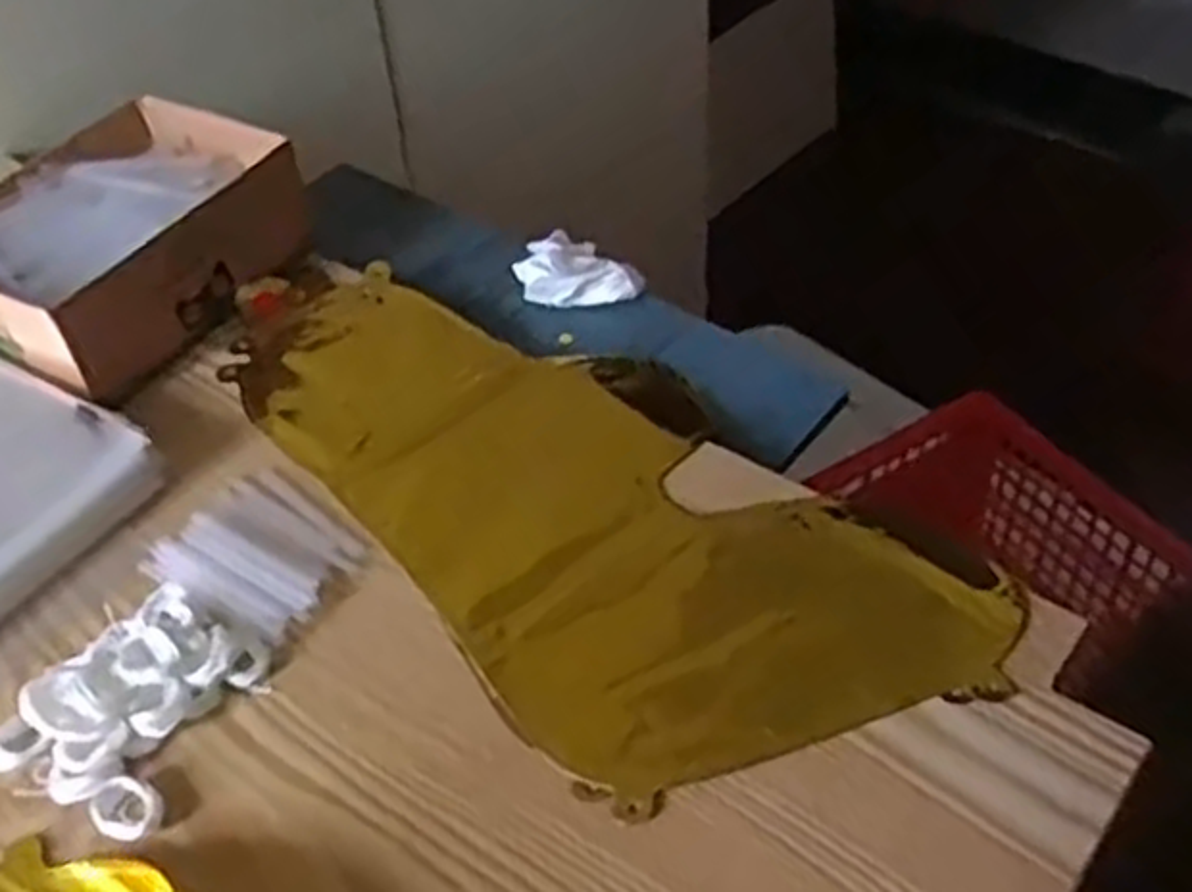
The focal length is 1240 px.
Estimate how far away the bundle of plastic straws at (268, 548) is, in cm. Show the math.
Opposite edges: (192, 515), (311, 618)
Actual size: about 7.3 cm
Size in the image = sqrt((311 - 192)^2 + (618 - 515)^2) = 157 px
Distance = focal length * actual size / size in the image = 1240 * 7.3 / 157 = 57.7 cm
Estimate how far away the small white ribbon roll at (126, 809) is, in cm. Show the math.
Opposite edges: (87, 809), (164, 809)
Actual size: about 3.0 cm
Size in the image = 164 - 87 = 77 px
Distance = focal length * actual size / size in the image = 1240 * 3.0 / 77 = 48.3 cm
